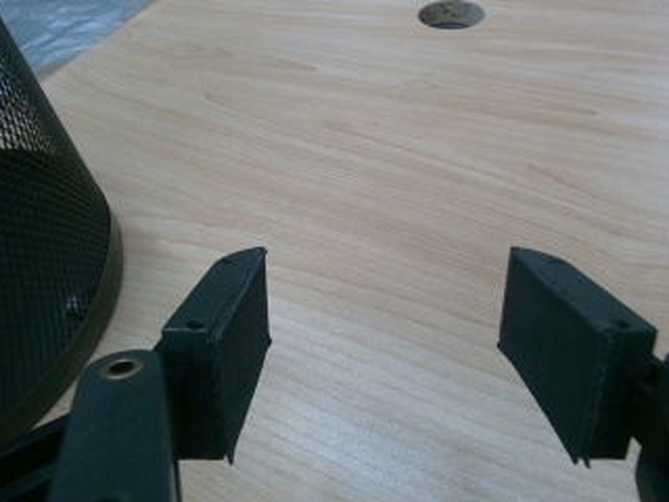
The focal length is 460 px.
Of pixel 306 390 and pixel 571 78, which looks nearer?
pixel 306 390

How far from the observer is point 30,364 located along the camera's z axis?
0.165 m

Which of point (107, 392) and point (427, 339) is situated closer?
point (107, 392)

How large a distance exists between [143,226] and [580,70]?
0.276m

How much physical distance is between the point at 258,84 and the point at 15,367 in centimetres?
22.0

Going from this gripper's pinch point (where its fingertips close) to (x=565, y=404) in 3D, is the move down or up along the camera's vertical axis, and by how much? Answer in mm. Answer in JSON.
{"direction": "down", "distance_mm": 21}

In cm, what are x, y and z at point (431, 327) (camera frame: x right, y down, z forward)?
(3.9, 3.0, 18.0)

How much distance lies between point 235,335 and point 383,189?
0.541 ft

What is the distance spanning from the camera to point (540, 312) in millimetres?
87

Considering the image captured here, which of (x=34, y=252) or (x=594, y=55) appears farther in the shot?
(x=594, y=55)

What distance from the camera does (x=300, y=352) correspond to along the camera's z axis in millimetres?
180

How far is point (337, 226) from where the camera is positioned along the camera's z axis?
21.9cm

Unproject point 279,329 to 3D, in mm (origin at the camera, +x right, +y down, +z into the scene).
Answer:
(-23, 32, 188)

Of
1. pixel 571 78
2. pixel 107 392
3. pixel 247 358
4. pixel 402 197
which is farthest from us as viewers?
pixel 571 78

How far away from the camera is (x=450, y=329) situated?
7.03 inches

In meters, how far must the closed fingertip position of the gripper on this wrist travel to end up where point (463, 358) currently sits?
0.077

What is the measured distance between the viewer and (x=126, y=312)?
20.2 centimetres

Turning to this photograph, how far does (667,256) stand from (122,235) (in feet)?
0.830

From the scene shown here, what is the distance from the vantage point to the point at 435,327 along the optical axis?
0.180 meters

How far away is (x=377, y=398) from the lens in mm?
165

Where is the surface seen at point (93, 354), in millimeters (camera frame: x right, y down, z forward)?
(-100, 43, 191)

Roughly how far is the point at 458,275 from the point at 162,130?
0.204m

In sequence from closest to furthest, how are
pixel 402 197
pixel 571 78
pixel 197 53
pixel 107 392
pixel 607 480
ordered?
pixel 107 392, pixel 607 480, pixel 402 197, pixel 571 78, pixel 197 53

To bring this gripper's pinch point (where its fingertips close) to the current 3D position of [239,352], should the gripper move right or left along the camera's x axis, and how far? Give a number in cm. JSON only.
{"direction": "left", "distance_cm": 2.9}

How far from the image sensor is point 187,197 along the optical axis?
0.245 meters

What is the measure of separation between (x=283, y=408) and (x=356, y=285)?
60 millimetres

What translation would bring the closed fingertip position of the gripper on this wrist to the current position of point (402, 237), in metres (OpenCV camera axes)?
(0.019, -0.013, 0.099)
